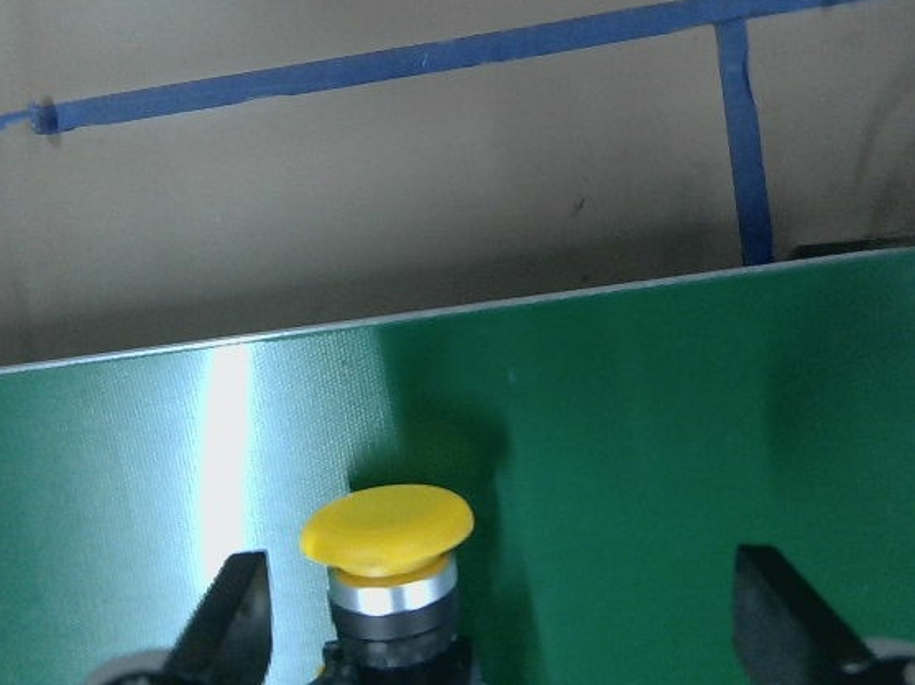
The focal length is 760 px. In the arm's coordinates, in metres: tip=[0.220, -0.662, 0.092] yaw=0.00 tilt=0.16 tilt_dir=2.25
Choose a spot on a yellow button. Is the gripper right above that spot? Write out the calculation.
Yellow button: at (391, 529)
Going straight down, the gripper lands at: (501, 532)
Gap right in the picture ≈ -0.023 m
Gap up in the picture ≈ 0.007 m
Picture right, in the arm's axes = (cos(yaw), sin(yaw)) = (cos(0.00), sin(0.00)) = (1.000, 0.000)
Picture up, in the arm's axes = (-sin(yaw), cos(yaw)) = (0.000, 1.000)
Move = gap right · picture right + gap up · picture up = -0.023 · (1.000, 0.000) + 0.007 · (0.000, 1.000) = (-0.023, 0.007) m
New position = tip + move = (0.220, -0.662) + (-0.023, 0.007) = (0.197, -0.655) m
Length of the move = √((-0.023)² + 0.007²) = 0.024 m
Lined up (within 0.02 m)? 0.024 ≥ 0.02, so no
